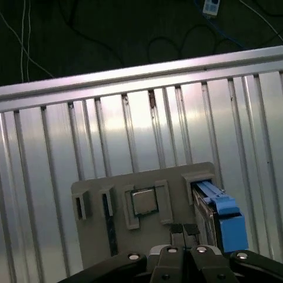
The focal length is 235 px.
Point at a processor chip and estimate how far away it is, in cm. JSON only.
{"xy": [144, 202], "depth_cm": 32.5}
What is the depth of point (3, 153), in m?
0.338
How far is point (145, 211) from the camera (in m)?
0.325
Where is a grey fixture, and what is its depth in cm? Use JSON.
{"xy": [93, 248], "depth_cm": 33.2}
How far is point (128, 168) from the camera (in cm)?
34.3
